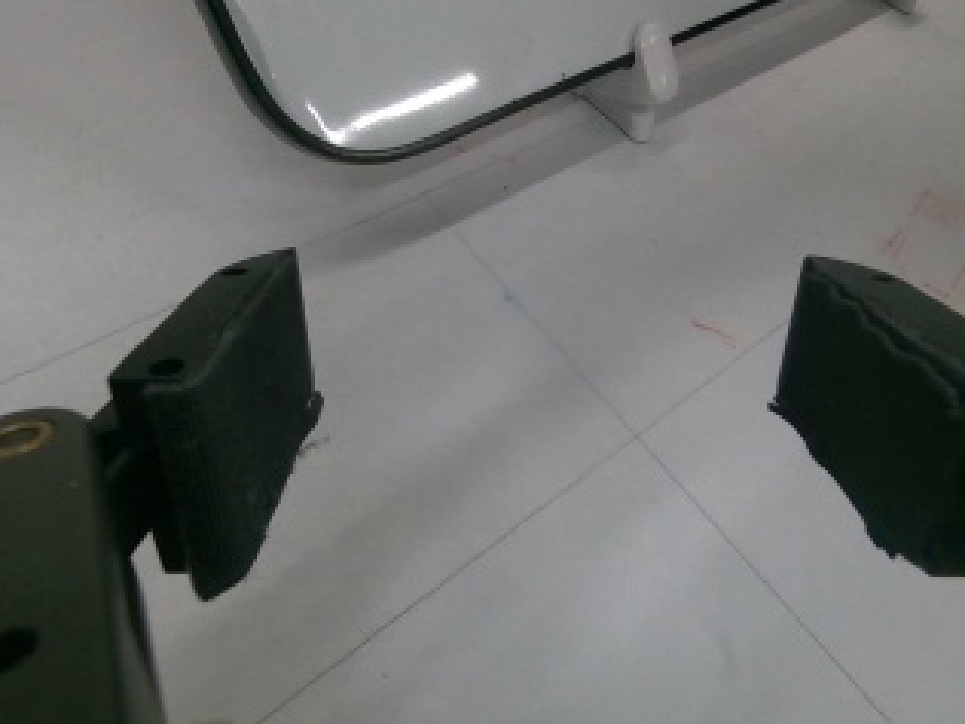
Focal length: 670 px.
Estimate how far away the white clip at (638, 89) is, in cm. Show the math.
Physical size: about 2.9 cm
Opposite edges: (610, 121), (674, 50)
Size in the image = sqrt((674 - 610)^2 + (121 - 50)^2) = 96 px
Distance = focal length * physical size / size in the image = 670 * 2.9 / 96 = 20.2 cm
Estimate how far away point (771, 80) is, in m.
0.248
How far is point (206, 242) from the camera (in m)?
0.174
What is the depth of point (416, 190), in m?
0.194
